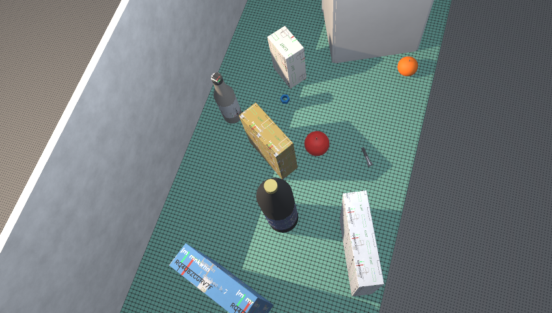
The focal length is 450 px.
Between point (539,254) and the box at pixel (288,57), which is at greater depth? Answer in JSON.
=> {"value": "point (539,254)"}
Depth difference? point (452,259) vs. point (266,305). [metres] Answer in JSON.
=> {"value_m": 0.73}
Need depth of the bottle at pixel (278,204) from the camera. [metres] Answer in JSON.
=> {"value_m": 1.05}
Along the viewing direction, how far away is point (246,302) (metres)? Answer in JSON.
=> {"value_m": 0.93}
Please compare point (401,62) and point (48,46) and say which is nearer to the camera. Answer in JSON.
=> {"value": "point (401,62)"}
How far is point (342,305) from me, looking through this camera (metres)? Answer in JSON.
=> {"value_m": 1.20}
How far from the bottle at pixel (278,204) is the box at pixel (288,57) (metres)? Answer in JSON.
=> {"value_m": 0.46}
